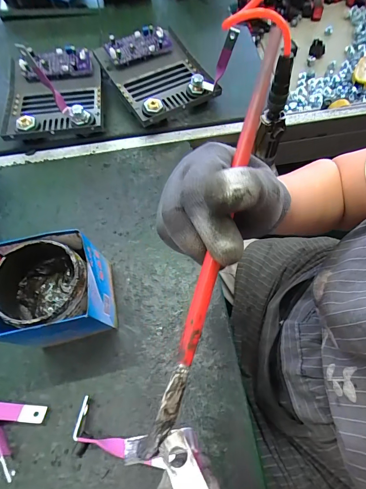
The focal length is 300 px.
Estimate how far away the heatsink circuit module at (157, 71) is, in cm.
51.6
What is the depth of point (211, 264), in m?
0.180
